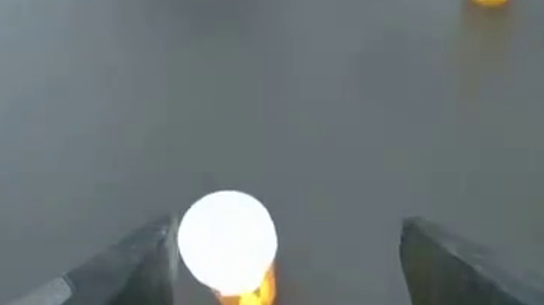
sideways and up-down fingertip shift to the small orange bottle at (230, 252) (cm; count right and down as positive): [-1.3, 1.3]
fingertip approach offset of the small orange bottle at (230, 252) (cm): 1.8
